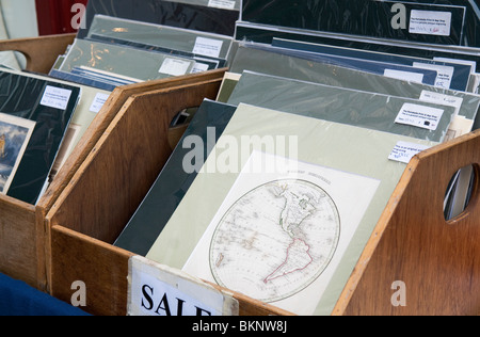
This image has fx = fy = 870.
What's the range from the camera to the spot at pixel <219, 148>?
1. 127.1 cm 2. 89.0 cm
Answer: 1. 127.1 cm
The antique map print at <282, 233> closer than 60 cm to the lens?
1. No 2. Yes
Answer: 1. No
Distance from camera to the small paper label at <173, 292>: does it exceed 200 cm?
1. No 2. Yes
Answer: 1. No
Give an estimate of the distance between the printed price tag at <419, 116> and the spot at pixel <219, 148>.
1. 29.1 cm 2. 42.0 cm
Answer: 1. 29.1 cm
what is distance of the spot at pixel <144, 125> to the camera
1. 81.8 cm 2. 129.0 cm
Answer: 2. 129.0 cm
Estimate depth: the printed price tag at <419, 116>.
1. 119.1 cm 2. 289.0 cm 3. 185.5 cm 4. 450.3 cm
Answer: 1. 119.1 cm
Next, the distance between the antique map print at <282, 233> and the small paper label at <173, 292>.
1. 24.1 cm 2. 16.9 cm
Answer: 2. 16.9 cm
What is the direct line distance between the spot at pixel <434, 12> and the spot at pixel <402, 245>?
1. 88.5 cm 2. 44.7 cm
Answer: 2. 44.7 cm
